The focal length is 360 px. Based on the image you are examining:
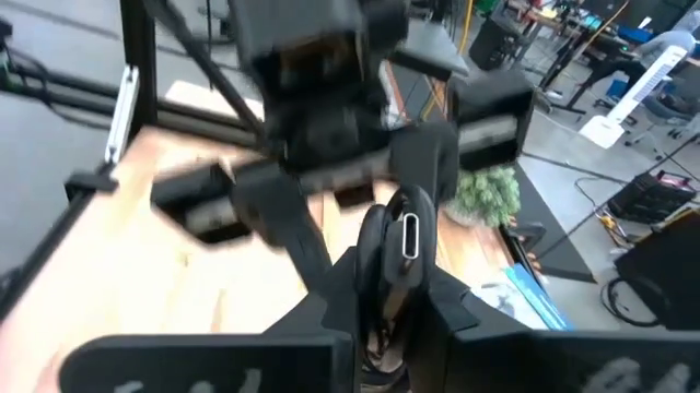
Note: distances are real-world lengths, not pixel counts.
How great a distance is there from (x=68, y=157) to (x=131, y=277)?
25.3 centimetres

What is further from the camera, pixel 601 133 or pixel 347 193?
pixel 601 133

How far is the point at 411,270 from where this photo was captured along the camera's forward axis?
0.07 metres

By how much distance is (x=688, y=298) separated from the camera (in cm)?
207.4

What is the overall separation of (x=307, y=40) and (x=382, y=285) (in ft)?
0.33

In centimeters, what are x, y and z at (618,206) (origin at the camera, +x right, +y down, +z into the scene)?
(241.7, 7.3, 314.2)

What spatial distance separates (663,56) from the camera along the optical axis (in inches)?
158.85

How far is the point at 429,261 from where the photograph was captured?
3.09 inches

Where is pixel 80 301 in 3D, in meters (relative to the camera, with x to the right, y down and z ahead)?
(-0.305, 0.117, 0.396)

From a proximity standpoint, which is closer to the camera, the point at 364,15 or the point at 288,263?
the point at 364,15

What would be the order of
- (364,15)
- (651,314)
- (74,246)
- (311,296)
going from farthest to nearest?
1. (651,314)
2. (74,246)
3. (364,15)
4. (311,296)

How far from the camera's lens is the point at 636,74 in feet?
14.58

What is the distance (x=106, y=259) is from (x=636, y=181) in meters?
3.84

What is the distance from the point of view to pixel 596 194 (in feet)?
11.08

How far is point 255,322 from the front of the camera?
17.41 inches

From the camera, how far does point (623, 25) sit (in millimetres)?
3998

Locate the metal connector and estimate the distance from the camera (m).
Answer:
(410, 236), 0.078 m

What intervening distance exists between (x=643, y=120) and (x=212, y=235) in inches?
250.90
